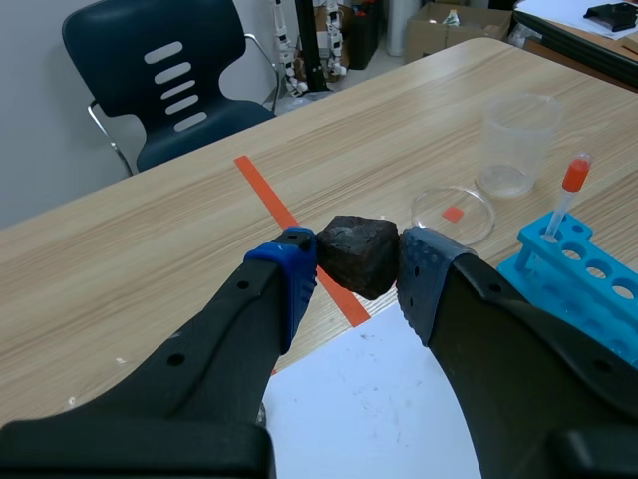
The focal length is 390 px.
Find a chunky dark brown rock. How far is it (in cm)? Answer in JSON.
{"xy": [357, 248], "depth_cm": 13.2}
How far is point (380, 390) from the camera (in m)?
0.33
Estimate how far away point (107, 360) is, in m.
0.38
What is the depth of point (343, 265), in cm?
13.4
